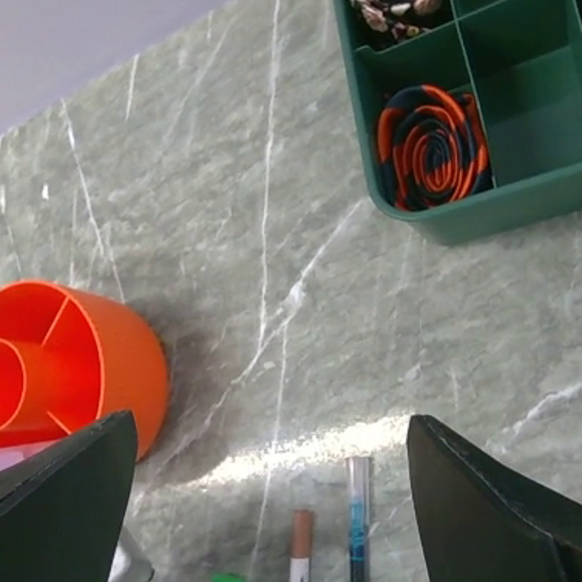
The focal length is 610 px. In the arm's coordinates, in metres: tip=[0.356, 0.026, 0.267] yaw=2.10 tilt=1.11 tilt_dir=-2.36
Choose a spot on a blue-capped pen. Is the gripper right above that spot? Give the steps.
Blue-capped pen: at (358, 466)
Where the gripper would land: (474, 448)
Gap right in the picture ~ -0.072 m
Gap up in the picture ~ -0.011 m
Picture right, in the arm's axes = (cos(yaw), sin(yaw)) = (cos(2.10), sin(2.10)) = (-0.505, 0.863)
Picture up, in the arm's axes = (-sin(yaw), cos(yaw)) = (-0.863, -0.505)
Move = gap right * picture right + gap up * picture up = -0.072 * (-0.505, 0.863) + (-0.011) * (-0.863, -0.505) = (0.046, -0.057) m
Target = tip + move = (0.356, 0.026) + (0.046, -0.057) = (0.402, -0.031) m
Length of the move = sqrt(0.046**2 + (-0.057)**2) = 0.073 m
Lined up (within 0.02 m)? 0.073 >= 0.02, so no
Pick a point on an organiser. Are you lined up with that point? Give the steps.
Organiser: at (513, 45)
Where the gripper would land: (474, 448)
Gap right in the picture ~ 0.043 m
Gap up in the picture ~ 0.245 m
Picture right, in the arm's axes = (cos(yaw), sin(yaw)) = (cos(2.10), sin(2.10)) = (-0.505, 0.863)
Picture up, in the arm's axes = (-sin(yaw), cos(yaw)) = (-0.863, -0.505)
Move = gap right * picture right + gap up * picture up = 0.043 * (-0.505, 0.863) + 0.245 * (-0.863, -0.505) = (-0.233, -0.087) m
Target = tip + move = (0.356, 0.026) + (-0.233, -0.087) = (0.123, -0.061) m
Length of the move = sqrt((-0.233)**2 + (-0.087)**2) = 0.249 m
Lined up (within 0.02 m)? 0.249 >= 0.02, so no
